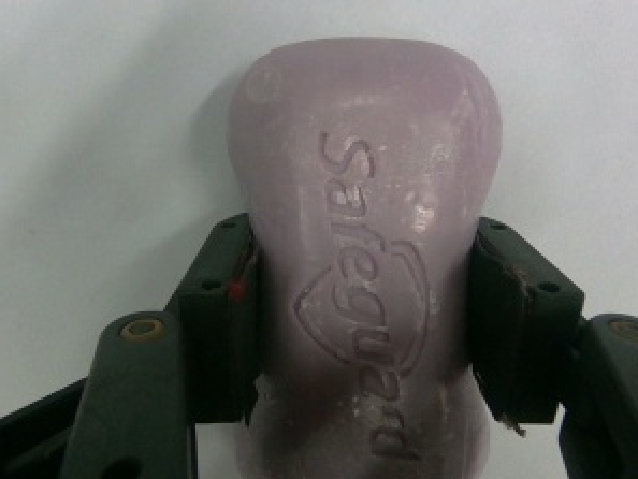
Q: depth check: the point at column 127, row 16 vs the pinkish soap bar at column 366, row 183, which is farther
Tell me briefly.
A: The point at column 127, row 16, it's more distant.
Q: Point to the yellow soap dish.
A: I'd need a view that shows the yellow soap dish, and this one doesn't.
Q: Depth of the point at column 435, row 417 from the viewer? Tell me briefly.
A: It's about 7.2 cm away.
